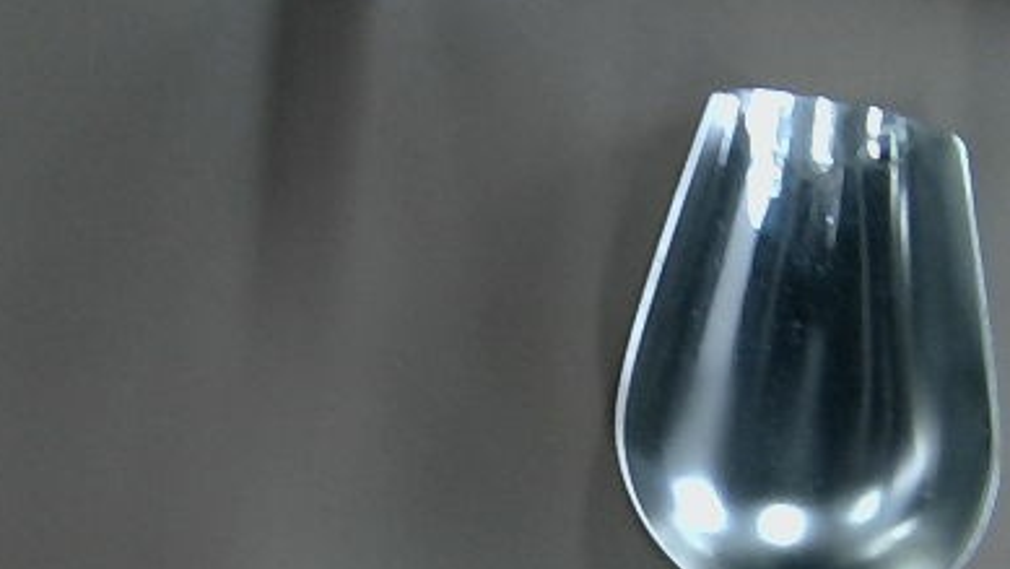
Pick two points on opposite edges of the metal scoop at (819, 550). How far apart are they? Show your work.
Actual span ≈ 7.6 cm
Endpoints: (663, 550), (972, 550)
Apparent span = 972 - 663 = 309 px
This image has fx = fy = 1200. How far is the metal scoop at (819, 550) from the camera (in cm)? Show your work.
Distance = focal length · actual span / apparent span = 1200 · 7.6 / 309 = 29.5 cm
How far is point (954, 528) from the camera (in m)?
0.298
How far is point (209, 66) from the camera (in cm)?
32.9
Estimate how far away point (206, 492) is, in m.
0.333
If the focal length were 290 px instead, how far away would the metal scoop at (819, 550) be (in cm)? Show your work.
Distance = focal length · actual span / apparent span = 290 · 7.6 / 309 = 7.1 cm
